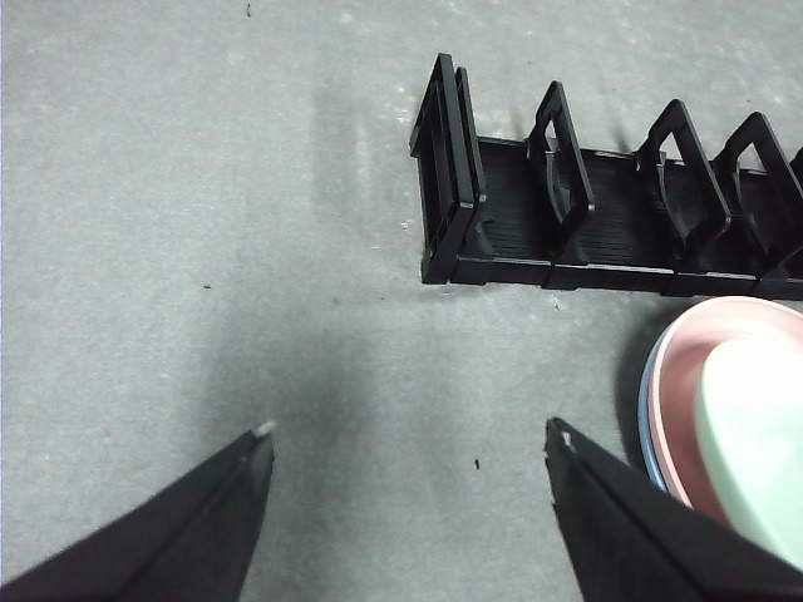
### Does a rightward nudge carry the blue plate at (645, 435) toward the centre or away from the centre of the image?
away from the centre

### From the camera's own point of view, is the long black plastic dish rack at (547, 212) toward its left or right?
right

